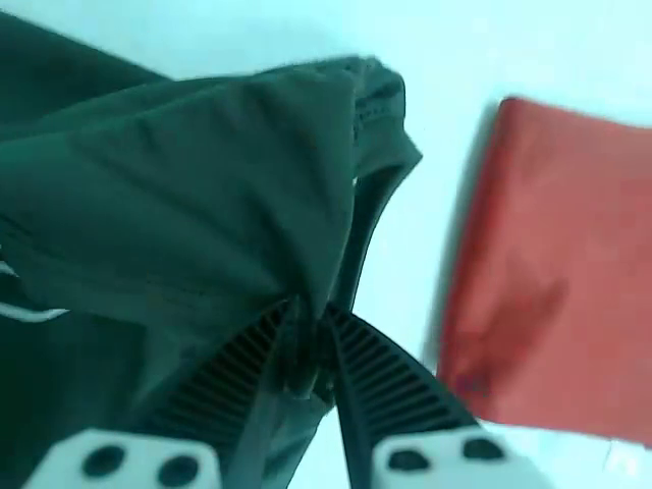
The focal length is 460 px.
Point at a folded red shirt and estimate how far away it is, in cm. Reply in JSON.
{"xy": [550, 264], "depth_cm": 19.1}
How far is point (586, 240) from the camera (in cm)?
19.1
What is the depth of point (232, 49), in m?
0.191
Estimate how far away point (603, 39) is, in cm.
19.8
